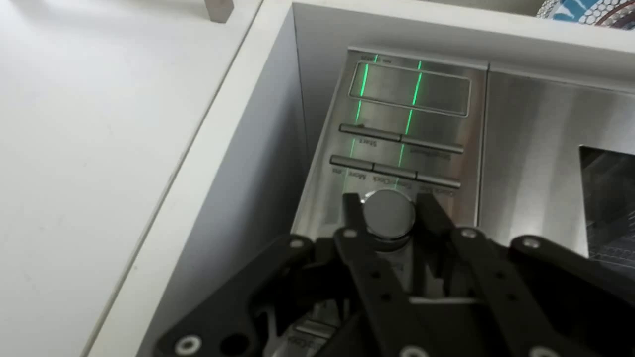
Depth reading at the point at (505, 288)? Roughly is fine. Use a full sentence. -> The camera depth at the point at (505, 288) is 9 centimetres.
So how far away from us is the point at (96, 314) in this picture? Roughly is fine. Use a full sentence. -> Looking through the camera, the point at (96, 314) is about 15 centimetres away.
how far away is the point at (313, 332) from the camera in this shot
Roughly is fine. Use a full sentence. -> The point at (313, 332) sits 16 centimetres from the camera.
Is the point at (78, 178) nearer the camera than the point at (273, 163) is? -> yep
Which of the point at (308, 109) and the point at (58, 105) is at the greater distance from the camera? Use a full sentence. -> Of the point at (308, 109) and the point at (58, 105), the one with the larger depth is the point at (308, 109).
